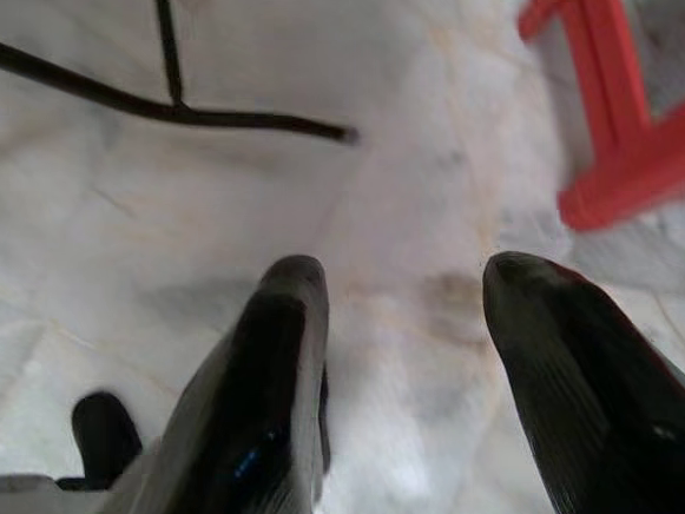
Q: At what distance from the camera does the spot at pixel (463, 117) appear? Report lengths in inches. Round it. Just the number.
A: 27
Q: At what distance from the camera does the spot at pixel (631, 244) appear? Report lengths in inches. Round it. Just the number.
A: 26
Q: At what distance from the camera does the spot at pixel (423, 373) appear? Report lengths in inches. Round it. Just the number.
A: 26
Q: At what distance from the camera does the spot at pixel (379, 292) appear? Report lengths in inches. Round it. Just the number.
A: 26
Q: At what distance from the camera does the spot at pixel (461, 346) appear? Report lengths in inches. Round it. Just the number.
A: 26
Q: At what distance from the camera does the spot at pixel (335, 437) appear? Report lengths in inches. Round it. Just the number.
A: 25
